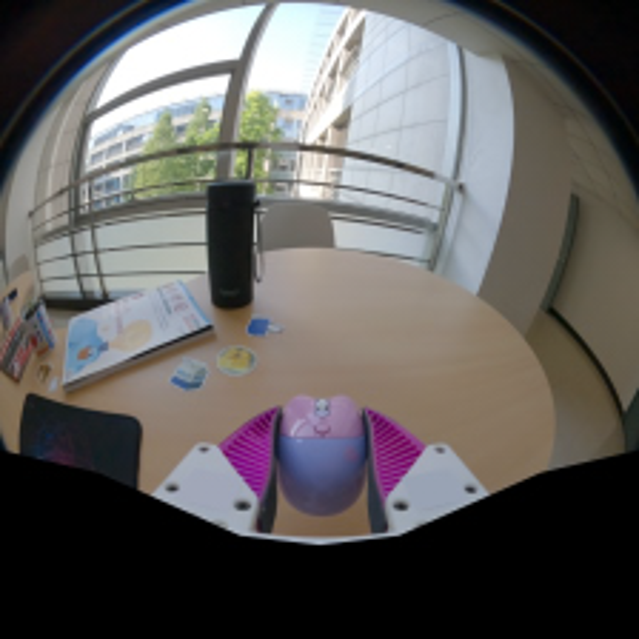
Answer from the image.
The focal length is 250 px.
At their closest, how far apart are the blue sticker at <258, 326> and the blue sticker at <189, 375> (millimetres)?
around 97 millimeters

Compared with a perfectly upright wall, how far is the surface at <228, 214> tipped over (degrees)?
around 3 degrees

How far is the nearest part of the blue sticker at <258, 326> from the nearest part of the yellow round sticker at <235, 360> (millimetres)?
around 37 millimeters

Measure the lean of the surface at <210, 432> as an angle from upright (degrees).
around 90 degrees

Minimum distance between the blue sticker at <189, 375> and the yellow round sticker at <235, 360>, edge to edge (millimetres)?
around 17 millimeters

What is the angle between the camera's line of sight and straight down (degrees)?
around 57 degrees

